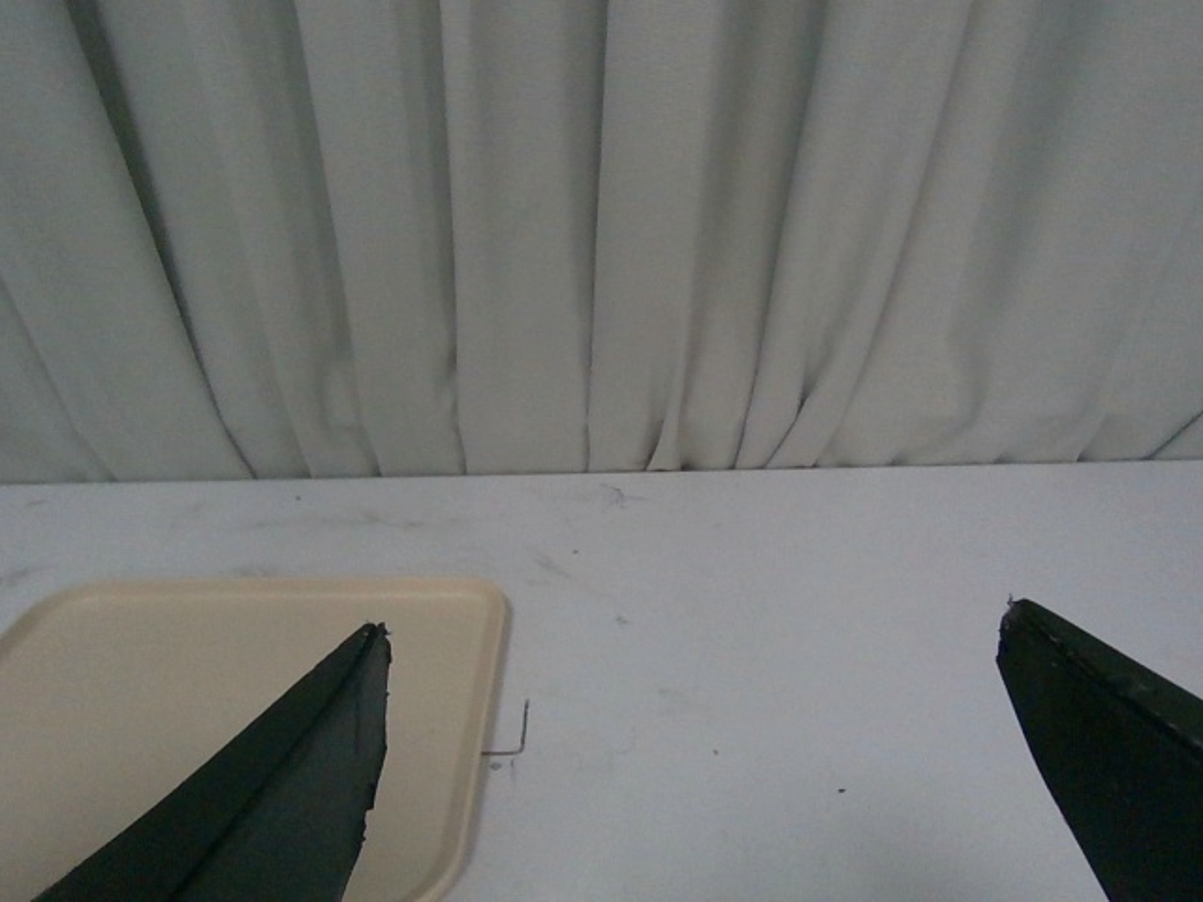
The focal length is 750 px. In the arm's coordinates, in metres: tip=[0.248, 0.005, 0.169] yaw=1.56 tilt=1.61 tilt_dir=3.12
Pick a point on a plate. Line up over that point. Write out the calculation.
Plate: pixel (190, 698)
Where the gripper would land: below the picture
Gap right in the picture ~ -0.252 m
Gap up in the picture ~ 0.239 m
Picture right, in the arm's axes = (cos(yaw), sin(yaw)) = (cos(1.56), sin(1.56)) = (0.011, 1.000)
Picture up, in the arm's axes = (-sin(yaw), cos(yaw)) = (-1.000, 0.011)
Move = gap right * picture right + gap up * picture up = -0.252 * (0.011, 1.000) + 0.239 * (-1.000, 0.011) = (-0.242, -0.249) m
Target = tip + move = (0.248, 0.005) + (-0.242, -0.249) = (0.006, -0.244) m
Length of the move = sqrt((-0.242)**2 + (-0.249)**2) = 0.347 m
Lined up already (within 0.02 m)? 0.347 >= 0.02, so no
